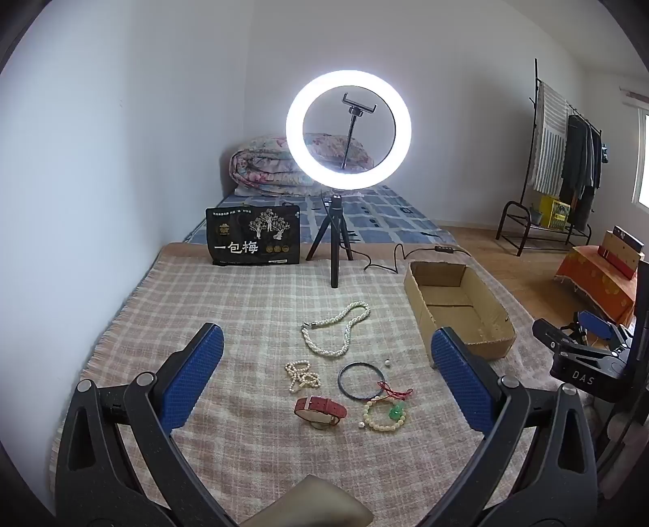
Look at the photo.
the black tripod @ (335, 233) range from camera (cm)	56.3
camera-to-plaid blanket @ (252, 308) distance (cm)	47.0
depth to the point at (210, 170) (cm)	99.4
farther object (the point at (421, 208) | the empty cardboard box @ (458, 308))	point at (421, 208)
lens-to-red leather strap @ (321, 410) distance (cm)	24.7
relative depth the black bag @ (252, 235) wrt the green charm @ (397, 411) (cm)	30.4
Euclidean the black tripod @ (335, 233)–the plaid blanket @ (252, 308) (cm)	24.6
